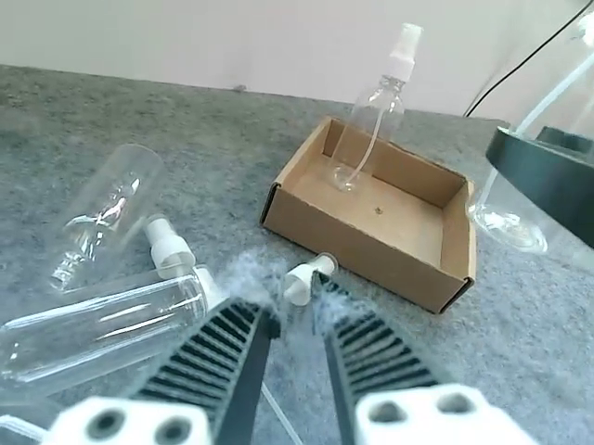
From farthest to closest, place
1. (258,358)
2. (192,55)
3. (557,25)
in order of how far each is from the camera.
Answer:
(557,25) → (192,55) → (258,358)

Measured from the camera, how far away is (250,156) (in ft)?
1.294

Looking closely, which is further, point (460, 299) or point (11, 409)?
point (460, 299)

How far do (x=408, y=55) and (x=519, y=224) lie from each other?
19.2cm

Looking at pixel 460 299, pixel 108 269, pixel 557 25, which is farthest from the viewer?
pixel 557 25

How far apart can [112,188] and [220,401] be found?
0.833 ft

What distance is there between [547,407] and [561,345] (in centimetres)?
7.0

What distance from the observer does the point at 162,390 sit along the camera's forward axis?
0.293 ft

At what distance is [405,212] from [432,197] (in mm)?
44

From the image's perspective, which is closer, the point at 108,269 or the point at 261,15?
the point at 108,269

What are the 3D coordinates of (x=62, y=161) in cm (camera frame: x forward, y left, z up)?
(30.8, 17.1, 4.3)

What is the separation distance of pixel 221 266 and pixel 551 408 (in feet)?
0.776

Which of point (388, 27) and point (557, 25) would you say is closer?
point (388, 27)

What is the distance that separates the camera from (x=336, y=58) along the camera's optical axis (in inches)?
20.57

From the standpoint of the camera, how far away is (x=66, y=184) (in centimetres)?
29.2

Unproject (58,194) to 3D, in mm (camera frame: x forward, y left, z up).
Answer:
(284, 160, 17)

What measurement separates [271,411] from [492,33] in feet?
1.903

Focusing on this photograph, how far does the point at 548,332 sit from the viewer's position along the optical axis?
1.095 feet

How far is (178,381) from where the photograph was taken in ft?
0.302

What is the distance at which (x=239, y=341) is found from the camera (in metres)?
0.107

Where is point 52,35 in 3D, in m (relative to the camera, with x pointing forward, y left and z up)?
(0.382, 0.223, 0.168)

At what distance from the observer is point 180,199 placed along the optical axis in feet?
1.042

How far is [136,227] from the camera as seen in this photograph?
28.2cm
